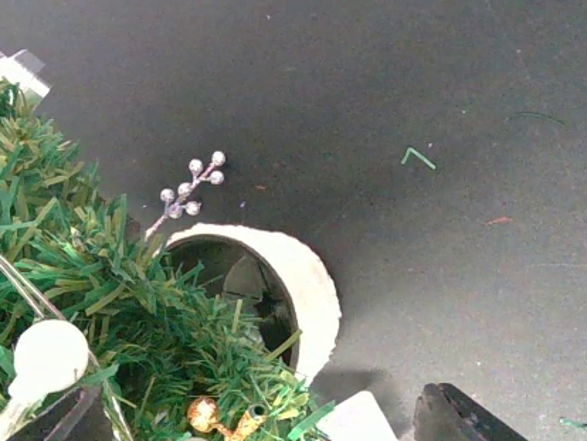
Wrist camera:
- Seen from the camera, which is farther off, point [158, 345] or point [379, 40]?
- point [379, 40]
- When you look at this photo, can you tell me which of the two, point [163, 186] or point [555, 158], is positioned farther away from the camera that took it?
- Farther: point [163, 186]
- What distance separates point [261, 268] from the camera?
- It's about 32.2cm away.
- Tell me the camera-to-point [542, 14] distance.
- About 26.0cm.
